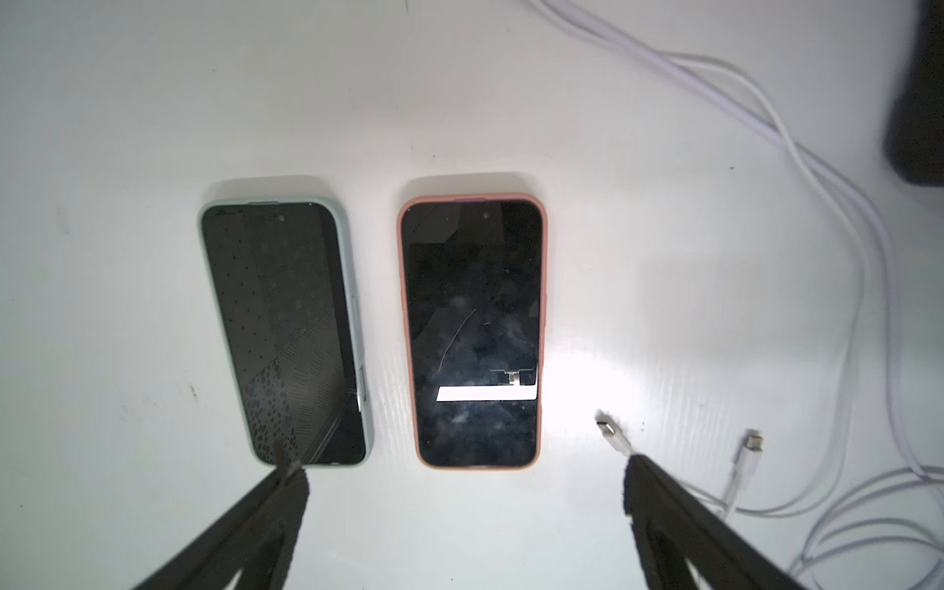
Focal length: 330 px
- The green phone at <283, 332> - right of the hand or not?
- No
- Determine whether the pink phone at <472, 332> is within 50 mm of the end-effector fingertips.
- No
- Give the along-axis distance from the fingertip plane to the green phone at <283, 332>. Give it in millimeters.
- 88 mm
